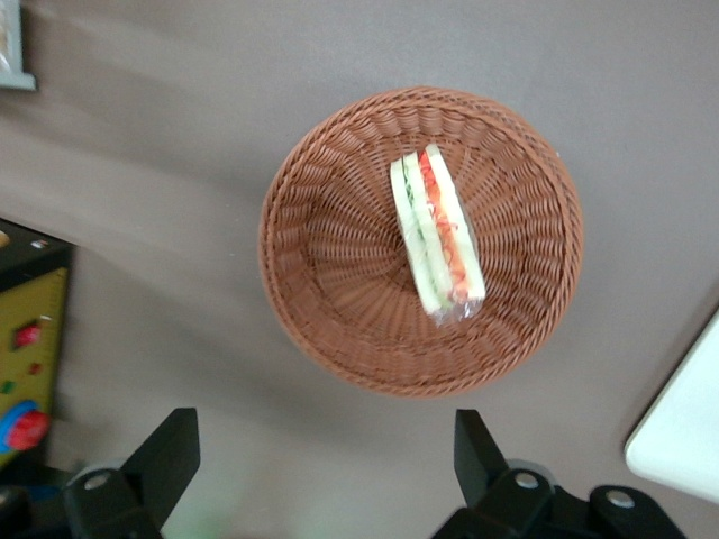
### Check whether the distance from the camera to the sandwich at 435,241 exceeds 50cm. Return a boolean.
false

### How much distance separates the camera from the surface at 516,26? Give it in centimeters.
38.0cm

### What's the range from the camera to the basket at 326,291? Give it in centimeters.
46.1cm

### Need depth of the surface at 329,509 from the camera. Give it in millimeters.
574mm

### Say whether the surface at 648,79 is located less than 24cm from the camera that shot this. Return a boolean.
false

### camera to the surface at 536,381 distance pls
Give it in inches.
19.3in

